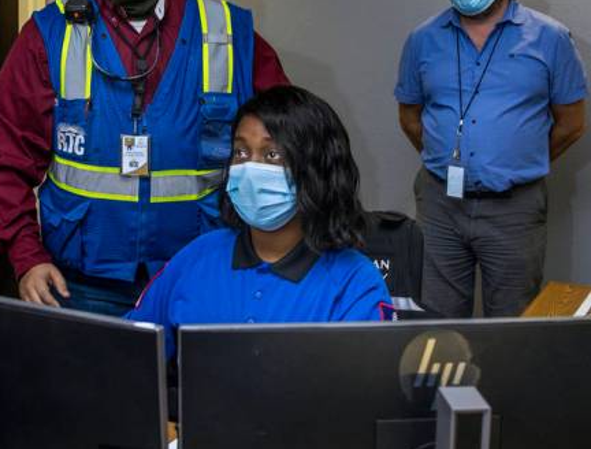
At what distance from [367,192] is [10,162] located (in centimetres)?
188

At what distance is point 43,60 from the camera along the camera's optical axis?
7.32 feet

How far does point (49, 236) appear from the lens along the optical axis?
7.49 feet

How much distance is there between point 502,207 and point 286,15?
1.32 metres

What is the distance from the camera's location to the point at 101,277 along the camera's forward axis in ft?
7.35

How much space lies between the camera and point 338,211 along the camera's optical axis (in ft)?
5.52

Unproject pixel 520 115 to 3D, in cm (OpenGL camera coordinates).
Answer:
(71, 35, -300)

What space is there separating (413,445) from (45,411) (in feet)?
1.34

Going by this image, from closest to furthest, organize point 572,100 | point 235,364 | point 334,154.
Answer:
point 235,364 → point 334,154 → point 572,100

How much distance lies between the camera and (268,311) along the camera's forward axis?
1.68 m

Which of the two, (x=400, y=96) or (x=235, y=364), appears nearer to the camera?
(x=235, y=364)

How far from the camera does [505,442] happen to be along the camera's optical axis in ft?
3.48

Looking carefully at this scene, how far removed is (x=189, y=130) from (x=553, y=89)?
1.38 m

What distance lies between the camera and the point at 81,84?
7.24 ft

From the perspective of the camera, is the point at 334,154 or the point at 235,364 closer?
the point at 235,364

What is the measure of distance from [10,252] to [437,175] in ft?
4.88

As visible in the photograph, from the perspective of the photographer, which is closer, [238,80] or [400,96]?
[238,80]

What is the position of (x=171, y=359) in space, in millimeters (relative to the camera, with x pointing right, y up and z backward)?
(-232, -251, -1776)

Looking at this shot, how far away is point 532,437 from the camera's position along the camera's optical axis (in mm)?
1065

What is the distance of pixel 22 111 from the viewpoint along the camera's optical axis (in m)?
2.25

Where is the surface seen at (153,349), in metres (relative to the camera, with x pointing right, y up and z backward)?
(-0.15, -0.13, -0.99)

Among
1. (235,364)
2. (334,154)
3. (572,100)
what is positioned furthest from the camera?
(572,100)

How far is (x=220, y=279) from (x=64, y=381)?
2.28ft
